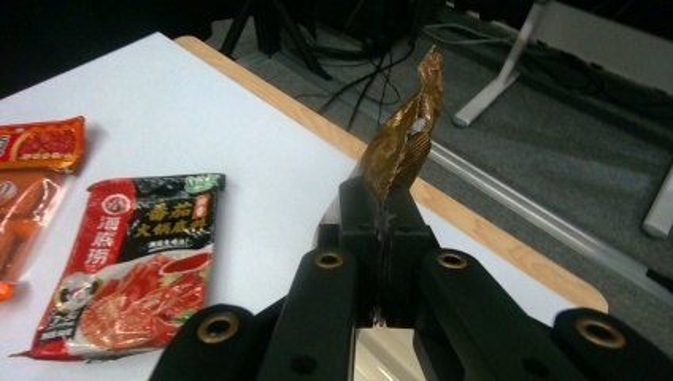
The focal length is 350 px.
> Is the point at 123,67 more in the foreground than the point at 564,172?
Yes.
> How much distance separates the camera from the point at 127,359? Report lengths in centimeters.
31.7
> How far away does the point at 649,265 sit from the point where this was shot? Report lengths in centimeters.
111.0
